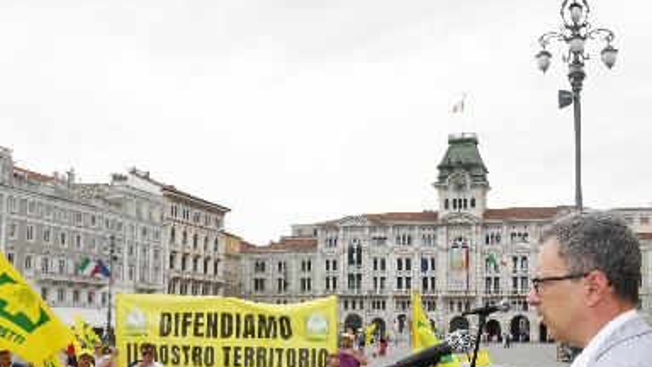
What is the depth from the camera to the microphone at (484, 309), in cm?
335.8
